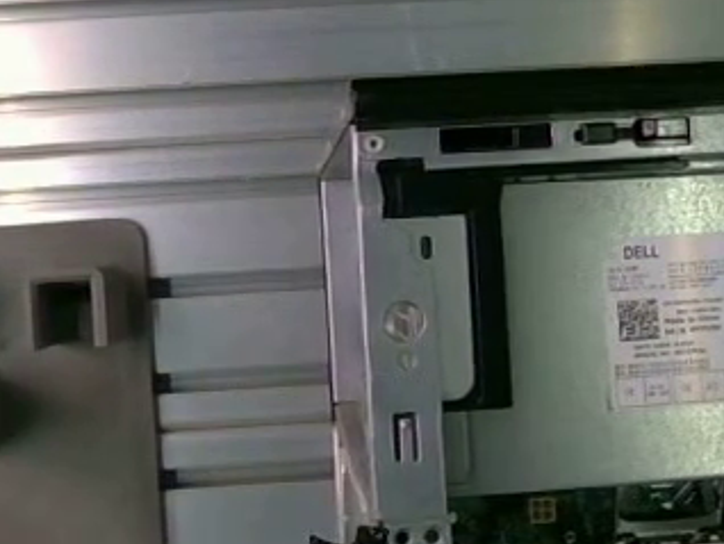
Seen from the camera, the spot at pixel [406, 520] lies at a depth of 210 mm.
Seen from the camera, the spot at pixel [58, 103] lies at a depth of 369 mm.
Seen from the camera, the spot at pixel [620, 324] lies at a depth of 228 mm.
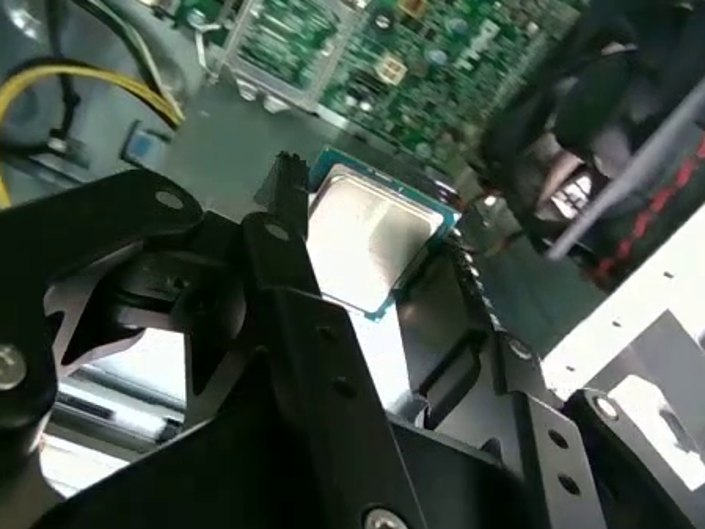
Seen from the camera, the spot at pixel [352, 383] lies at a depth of 82 mm.
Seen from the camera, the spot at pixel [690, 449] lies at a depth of 473 mm.
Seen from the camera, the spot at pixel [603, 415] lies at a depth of 117 mm.
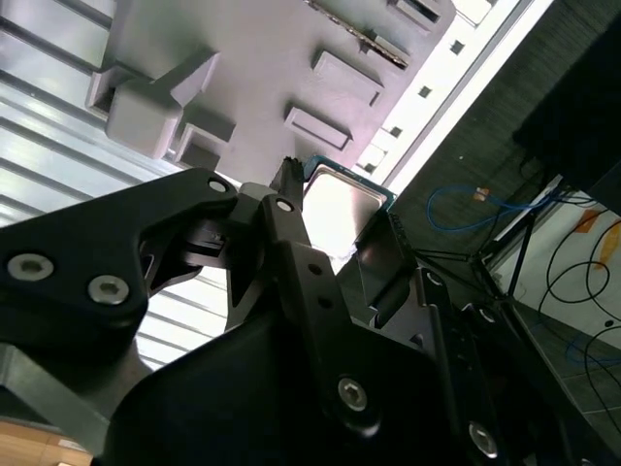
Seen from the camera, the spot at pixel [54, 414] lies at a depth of 60 mm.
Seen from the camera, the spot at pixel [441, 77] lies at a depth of 312 mm.
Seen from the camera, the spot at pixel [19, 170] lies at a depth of 348 mm.
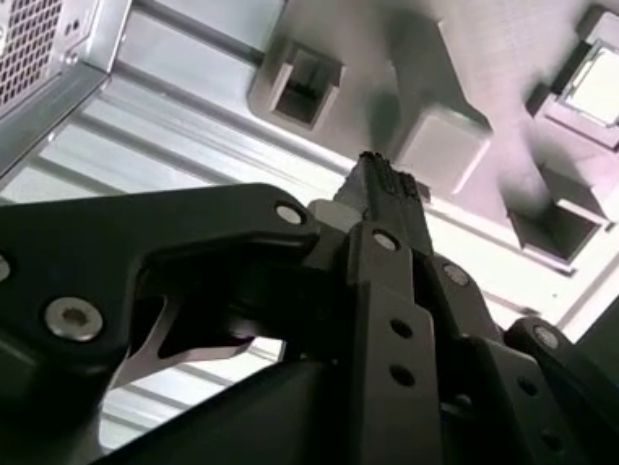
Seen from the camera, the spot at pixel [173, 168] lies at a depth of 398 mm.
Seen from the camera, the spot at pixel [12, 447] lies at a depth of 71 mm.
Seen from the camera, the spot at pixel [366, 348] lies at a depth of 86 mm.
